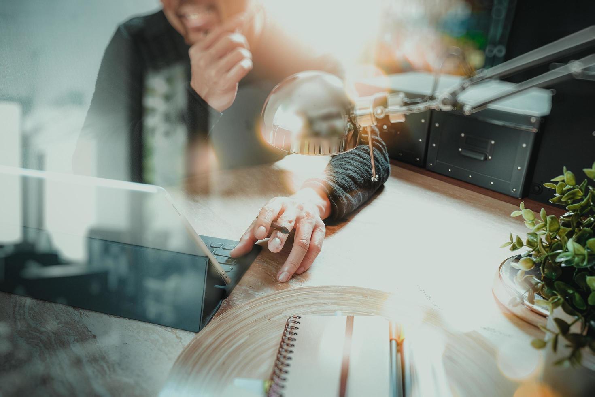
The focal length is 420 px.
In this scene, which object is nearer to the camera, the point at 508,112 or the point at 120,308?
the point at 120,308

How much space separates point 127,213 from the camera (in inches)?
22.3

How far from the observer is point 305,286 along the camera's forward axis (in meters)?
0.72

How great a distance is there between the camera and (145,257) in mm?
650

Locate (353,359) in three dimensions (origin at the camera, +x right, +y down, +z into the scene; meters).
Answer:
(0.07, 0.20, 0.54)

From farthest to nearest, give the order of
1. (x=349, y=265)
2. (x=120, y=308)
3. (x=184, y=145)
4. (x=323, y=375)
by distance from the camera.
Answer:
(x=184, y=145), (x=349, y=265), (x=120, y=308), (x=323, y=375)

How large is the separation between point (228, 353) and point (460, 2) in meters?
1.69

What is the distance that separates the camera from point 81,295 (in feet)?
2.16

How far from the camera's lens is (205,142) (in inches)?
54.9

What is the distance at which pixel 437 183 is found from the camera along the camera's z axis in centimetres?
121

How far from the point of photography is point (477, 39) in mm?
1722

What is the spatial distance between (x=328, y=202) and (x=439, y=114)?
19.4 inches

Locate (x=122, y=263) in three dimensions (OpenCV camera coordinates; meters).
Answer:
(-0.27, 0.10, 0.65)

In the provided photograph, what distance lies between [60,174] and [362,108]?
393 millimetres

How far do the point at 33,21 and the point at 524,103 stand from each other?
1298 millimetres

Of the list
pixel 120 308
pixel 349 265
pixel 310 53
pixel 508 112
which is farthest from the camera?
pixel 310 53

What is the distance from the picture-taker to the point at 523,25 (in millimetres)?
1569

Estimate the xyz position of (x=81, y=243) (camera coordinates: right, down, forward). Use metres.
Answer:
(-0.33, 0.07, 0.65)

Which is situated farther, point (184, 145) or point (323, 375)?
point (184, 145)

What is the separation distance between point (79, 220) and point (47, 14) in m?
0.81

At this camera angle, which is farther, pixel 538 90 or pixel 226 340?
pixel 538 90

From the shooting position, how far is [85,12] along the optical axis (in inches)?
46.3

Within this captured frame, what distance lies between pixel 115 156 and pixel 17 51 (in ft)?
1.18
